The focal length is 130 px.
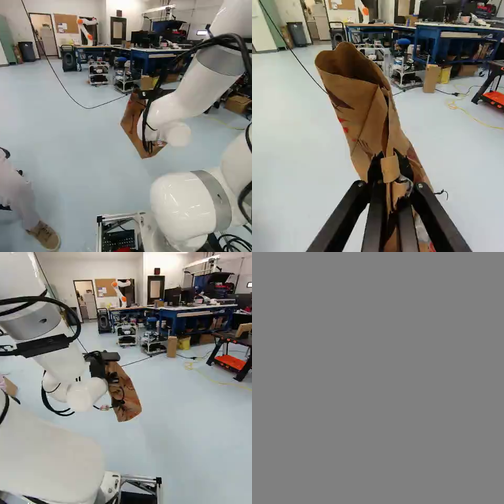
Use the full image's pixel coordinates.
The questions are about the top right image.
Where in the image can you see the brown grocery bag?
(356,102)

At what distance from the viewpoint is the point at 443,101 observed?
203.6 centimetres

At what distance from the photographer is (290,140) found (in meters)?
1.448

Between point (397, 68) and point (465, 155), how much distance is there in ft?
6.256

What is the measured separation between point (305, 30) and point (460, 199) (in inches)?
307.36

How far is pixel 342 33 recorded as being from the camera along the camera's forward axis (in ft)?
11.697

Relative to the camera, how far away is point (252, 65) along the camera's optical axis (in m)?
3.878

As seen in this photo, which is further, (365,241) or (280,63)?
(280,63)

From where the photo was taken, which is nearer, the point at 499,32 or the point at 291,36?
the point at 499,32

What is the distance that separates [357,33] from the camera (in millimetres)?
3940

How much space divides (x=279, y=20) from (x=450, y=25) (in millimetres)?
6350

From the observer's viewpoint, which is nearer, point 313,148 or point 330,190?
point 330,190

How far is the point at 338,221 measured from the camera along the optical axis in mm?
90

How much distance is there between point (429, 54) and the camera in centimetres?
252.0

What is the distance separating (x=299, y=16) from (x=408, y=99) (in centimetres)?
613.8

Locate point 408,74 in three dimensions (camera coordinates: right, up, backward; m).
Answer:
(0.610, 1.010, -2.454)

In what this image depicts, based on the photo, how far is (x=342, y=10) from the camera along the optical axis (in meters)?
5.140

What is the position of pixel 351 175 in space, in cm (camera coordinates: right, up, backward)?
(-23.1, -42.5, -108.8)
